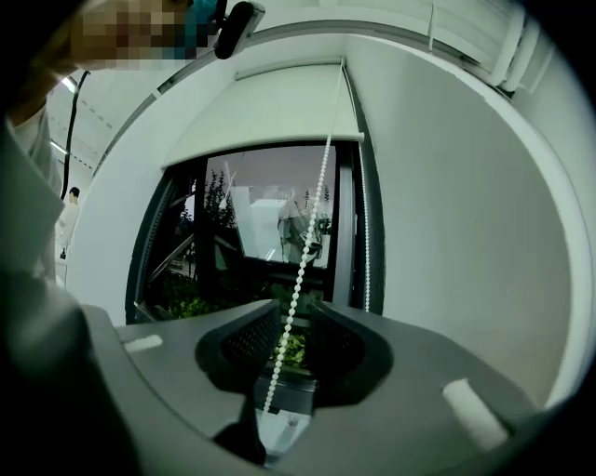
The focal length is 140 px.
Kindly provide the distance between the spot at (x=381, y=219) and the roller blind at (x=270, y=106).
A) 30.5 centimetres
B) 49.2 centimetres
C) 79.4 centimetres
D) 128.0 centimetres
B
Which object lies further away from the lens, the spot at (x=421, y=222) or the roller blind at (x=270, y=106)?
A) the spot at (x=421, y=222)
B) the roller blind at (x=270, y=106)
B
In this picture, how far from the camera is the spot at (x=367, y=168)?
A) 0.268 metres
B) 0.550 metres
A
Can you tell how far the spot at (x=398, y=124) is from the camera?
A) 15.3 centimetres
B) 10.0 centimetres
A
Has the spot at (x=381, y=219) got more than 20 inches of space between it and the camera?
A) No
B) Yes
A
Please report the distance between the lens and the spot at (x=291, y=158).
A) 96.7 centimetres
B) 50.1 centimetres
B
